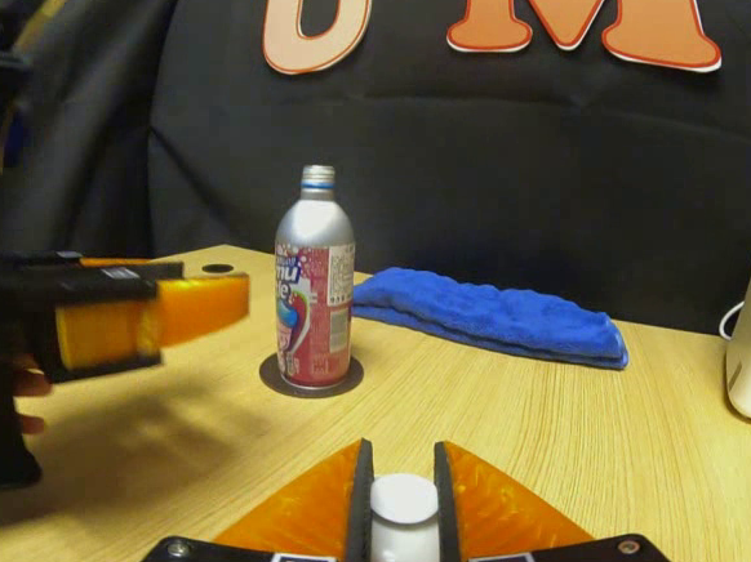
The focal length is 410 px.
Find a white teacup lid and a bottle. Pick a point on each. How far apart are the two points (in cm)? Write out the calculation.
White teacup lid: pixel (405, 518), depth: about 10.3 cm
Bottle: pixel (316, 280), depth: about 29.5 cm
Offset across the image: about 9.8 cm
Depth offset = 29.5 - 10.3 = 19.2 cm
Distance = sqrt(offset across the image^2 + depth offset^2) = sqrt(9.8^2 + 19.2^2) = 21.6 cm
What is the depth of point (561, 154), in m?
0.485
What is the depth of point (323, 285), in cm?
29.7
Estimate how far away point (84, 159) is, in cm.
68.6
